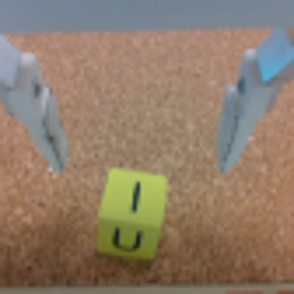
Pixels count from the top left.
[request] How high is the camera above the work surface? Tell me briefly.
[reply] It's 19.8 cm up.
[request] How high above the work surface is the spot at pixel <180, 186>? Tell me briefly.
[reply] Its height is 0.0 cm.
